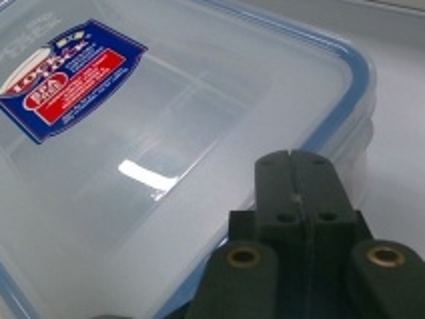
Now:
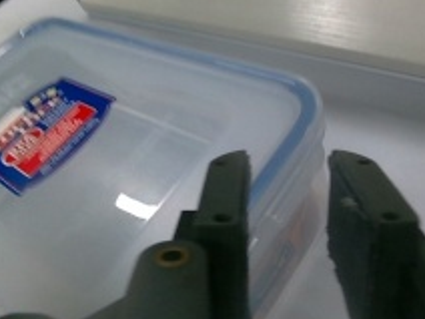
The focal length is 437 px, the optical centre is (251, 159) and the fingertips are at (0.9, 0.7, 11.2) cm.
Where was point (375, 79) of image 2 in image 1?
[368, 11]
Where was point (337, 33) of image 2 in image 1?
out of view
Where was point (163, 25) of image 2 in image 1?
out of view
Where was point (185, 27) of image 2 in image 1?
out of view
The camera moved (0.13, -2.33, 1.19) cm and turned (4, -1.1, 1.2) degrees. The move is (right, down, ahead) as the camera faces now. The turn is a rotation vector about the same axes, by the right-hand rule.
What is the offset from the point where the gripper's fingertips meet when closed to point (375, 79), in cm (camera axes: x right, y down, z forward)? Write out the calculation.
Same point in image 1: (368, 11)
Lens distortion: small
With the camera's turn undone = (368, 11) rotated by (-4, 1.1, -1.2) degrees = (372, 41)
Parallax in y = 41 - 79 = -38 px
Pixels from centre = 41 - 159 = -118 px
Depth = (focal length × move down - pixels from centre × move ahead) / parallax = (437 × (-2.33) - (-118) × 1.19) / (-38) = (-1018.21 - (-140.42)) / (-38) = -877.79 / (-38) = 23.1 cm
Right of the camera = (x - centre x) × depth / focal length = (375 - 251) × 23.1 / 437 = 6.6 cm
Down from the camera = (y - centre y) × depth / focal length = (79 - 159) × 23.1 / 437 = -4.2 cm
Offset = (right, down, depth) - fingertips = (6.6, -4.2, 23.1) - (0.9, 0.7, 11.2) = (5.7, -4.9, 11.9) cm
Between the fingers? no
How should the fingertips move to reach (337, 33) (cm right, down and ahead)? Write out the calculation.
Same point in image 1: out of view, so can't triangulate
Depth by eye ≈ 24.3 cm
Right of the camera = (x - centre x) × depth / focal length = (337 - 251) × 24.3 / 437 = 4.8 cm
Down from the camera = (y - centre y) × depth / focal length = (33 - 159) × 24.3 / 437 = -7.0 cm
Offset = (right, down, depth) - fingertips = (4.8, -7.0, 24.3) - (0.9, 0.7, 11.2) = (3.9, -7.7, 13.1) cm
Between the fingers? no
